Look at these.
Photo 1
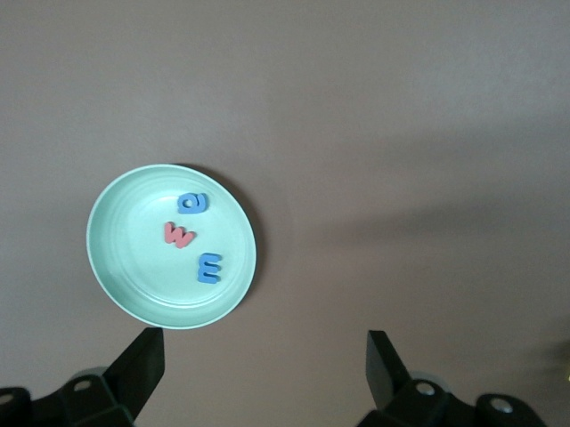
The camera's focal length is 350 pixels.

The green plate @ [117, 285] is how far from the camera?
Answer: 42.2 cm
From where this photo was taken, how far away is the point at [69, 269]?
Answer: 43.9 cm
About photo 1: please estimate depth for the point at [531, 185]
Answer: 38.0 cm
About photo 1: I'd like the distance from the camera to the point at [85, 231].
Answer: 42.6 cm
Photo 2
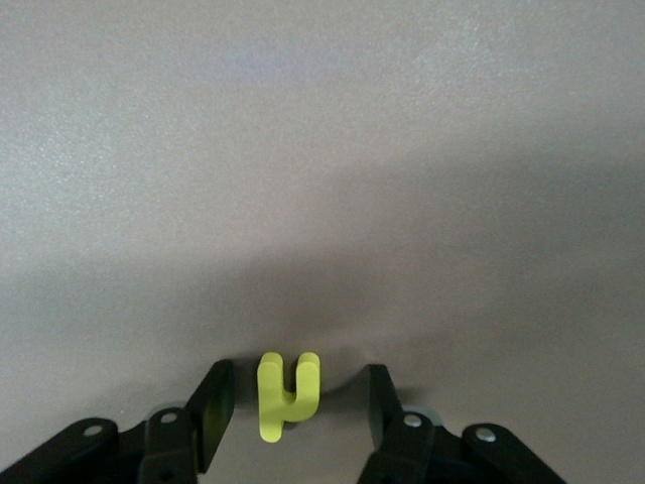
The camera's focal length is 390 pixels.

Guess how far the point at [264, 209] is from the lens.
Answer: 13.9 cm
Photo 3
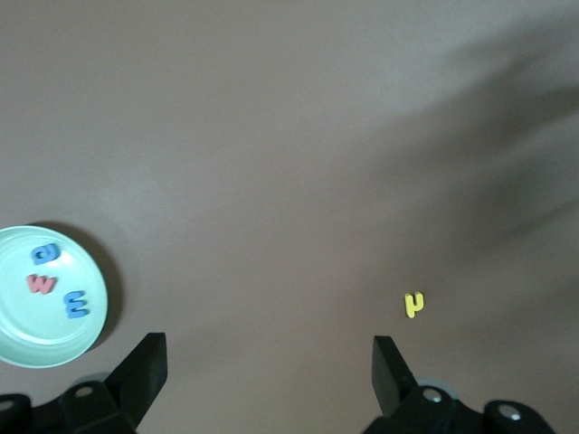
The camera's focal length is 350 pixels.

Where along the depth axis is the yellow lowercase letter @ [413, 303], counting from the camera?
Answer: 50.0 cm
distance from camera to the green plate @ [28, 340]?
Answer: 49.3 cm
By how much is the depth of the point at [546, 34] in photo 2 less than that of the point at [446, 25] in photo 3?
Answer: 32.7 cm
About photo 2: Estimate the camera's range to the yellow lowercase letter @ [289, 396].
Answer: 14.9 cm
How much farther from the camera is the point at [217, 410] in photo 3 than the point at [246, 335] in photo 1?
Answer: 7.6 cm
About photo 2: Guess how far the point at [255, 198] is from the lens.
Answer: 13.8 cm
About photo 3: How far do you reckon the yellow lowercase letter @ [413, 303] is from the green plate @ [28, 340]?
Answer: 55.0 cm
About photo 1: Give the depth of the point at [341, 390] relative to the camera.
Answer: 45.5 cm
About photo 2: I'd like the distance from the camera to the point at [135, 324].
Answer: 14.9 cm
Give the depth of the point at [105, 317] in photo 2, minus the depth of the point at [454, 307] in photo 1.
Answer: -27.0 cm
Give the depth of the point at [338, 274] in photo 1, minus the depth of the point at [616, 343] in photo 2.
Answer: 27.1 cm
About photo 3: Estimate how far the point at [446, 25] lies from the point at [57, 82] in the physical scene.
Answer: 51.4 cm
